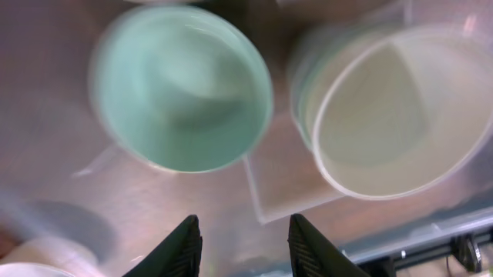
Seen from the wrist camera, the green bowl located at (x=180, y=84) is offset from the fingertips by 59 millimetres left.
Pointing the TCP at the green bowl located at (x=180, y=84) means moving it in the image up.
Ignoring sideways offset, the green bowl located at (x=180, y=84) is ahead of the fingertips along the gripper's pointing direction by 152 millimetres.
